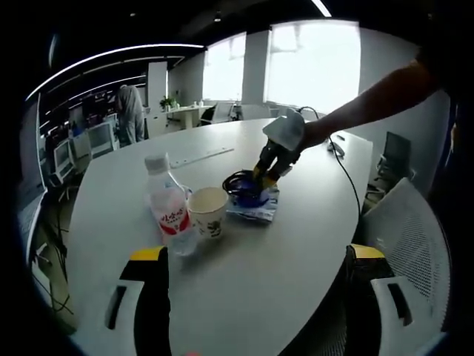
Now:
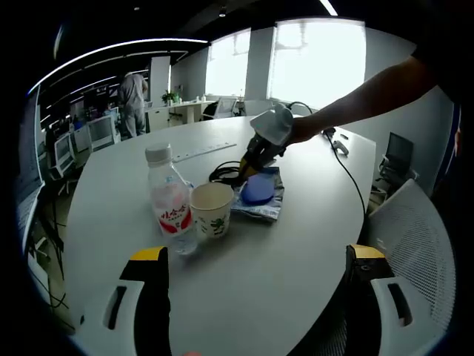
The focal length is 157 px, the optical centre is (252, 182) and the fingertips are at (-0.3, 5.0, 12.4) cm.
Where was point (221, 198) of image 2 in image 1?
[216, 201]
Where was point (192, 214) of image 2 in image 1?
[190, 217]
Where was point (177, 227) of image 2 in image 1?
[176, 229]
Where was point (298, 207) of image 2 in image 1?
[293, 209]
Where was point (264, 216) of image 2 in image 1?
[258, 218]
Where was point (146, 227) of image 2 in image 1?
[146, 230]
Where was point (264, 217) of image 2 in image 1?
[259, 219]
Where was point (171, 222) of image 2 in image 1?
[170, 225]
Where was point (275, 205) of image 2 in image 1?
[270, 208]
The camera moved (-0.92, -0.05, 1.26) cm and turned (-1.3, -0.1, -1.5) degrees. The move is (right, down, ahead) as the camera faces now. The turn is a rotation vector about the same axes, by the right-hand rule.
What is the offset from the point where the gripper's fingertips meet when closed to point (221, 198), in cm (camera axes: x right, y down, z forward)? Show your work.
In image 1: (216, 201)
Lens distortion: small
With the camera's turn undone = (216, 201) rotated by (1.3, 0.1, 1.5) degrees = (216, 196)
Disparity in x = 216 − 221 = -5 px, too small to triangulate
Depth ≈ 26.8 cm
Right of the camera = (x − centre x) × depth ÷ focal length = (221 − 252) × 26.8 ÷ 157 = -5.3 cm
Down from the camera = (y − centre y) × depth ÷ focal length = (198 − 182) × 26.8 ÷ 157 = 2.7 cm
Offset = (right, down, depth) − fingertips = (-5.3, 2.7, 26.8) − (-0.3, 5.0, 12.4) = (-5.0, -2.3, 14.4) cm
Between the fingers? no
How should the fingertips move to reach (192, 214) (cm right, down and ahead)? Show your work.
In image 1: (190, 217)
Lens distortion: small
With the camera's turn undone = (190, 217) rotated by (1.3, 0.1, 1.5) degrees = (190, 212)
Disparity in x = 190 − 192 = -2 px, too small to triangulate
Depth ≈ 23.0 cm
Right of the camera ≈ -9.3 cm
Down from the camera ≈ 5.0 cm
Offset = (right, down, depth) − fingertips = (-9.3, 5.0, 23.0) − (-0.3, 5.0, 12.4) = (-9.0, 0.0, 10.6) cm
Between the fingers? no
